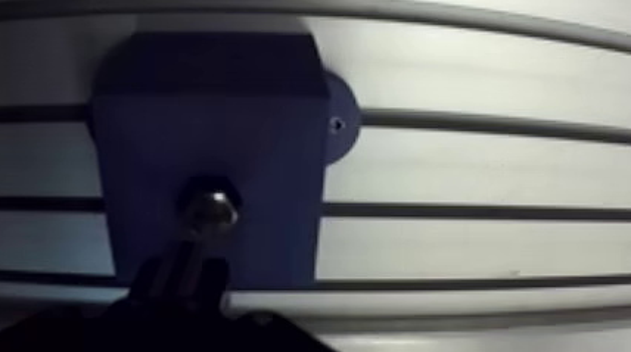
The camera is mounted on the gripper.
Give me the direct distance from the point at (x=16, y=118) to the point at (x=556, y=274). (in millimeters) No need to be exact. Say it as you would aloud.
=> Three hundred eight millimetres
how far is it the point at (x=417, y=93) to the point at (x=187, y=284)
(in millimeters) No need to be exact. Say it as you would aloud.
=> One hundred forty-six millimetres
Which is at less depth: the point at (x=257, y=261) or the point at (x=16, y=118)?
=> The point at (x=257, y=261)
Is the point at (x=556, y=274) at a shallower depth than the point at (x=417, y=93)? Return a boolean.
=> False
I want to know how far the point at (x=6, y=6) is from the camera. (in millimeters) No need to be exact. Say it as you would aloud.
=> Two hundred sixteen millimetres
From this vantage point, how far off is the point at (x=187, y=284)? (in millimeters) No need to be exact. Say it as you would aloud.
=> One hundred forty-six millimetres
